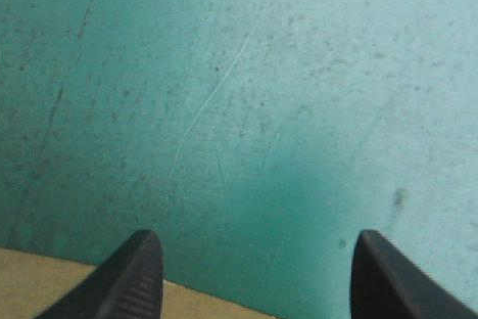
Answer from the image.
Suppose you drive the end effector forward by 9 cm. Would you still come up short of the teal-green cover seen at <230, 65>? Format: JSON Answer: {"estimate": true}
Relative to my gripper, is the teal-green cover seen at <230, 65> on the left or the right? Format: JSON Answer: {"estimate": "left"}
